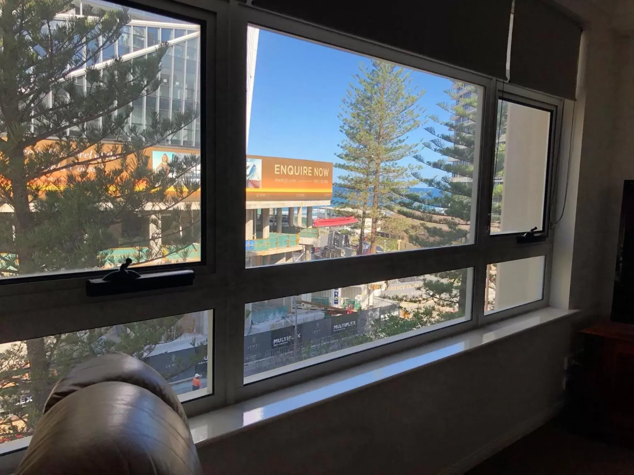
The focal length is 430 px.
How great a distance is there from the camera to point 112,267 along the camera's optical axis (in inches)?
47.2

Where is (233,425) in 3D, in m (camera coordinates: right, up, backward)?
(-0.26, -0.58, -1.32)

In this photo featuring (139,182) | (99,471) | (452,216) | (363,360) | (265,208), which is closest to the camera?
(99,471)

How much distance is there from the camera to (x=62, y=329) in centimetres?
111

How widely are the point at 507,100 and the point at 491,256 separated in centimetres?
91

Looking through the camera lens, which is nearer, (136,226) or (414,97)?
(136,226)

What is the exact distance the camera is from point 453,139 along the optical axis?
2254mm

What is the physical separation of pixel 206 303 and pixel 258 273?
208 millimetres

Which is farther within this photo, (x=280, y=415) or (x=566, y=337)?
(x=566, y=337)

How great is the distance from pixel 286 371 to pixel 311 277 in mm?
368

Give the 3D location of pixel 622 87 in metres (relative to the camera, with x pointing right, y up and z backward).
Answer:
(2.15, 1.06, -3.00)

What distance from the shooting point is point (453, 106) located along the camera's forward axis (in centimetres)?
221

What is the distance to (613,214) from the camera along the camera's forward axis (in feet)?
10.2

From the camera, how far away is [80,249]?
45.2 inches

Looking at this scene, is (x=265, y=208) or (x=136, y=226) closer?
(x=136, y=226)

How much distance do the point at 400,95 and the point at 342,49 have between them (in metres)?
0.42

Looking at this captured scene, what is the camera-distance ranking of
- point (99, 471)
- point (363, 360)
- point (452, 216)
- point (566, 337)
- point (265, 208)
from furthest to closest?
point (566, 337) → point (452, 216) → point (363, 360) → point (265, 208) → point (99, 471)

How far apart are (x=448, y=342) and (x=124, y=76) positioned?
1879 millimetres

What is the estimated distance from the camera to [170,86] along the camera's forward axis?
1261 mm

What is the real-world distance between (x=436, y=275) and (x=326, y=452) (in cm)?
110

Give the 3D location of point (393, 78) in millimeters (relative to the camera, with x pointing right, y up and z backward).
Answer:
(346, 718, -1915)

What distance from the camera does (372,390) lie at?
1.71 metres

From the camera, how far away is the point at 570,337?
9.62 ft
